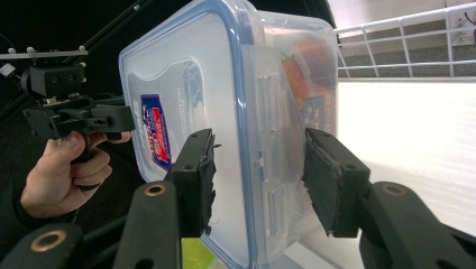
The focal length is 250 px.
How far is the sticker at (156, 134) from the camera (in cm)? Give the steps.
Physical span ~ 6.7 cm
Opposite edges: (149, 95), (164, 169)
Span in pixels = sqrt((164 - 149)**2 + (169 - 95)**2) = 76 px
Depth = focal length * physical span / span in pixels = 250 * 6.7 / 76 = 22.0 cm
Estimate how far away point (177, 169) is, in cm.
7.3
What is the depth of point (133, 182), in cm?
128.5
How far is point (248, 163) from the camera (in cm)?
9.1
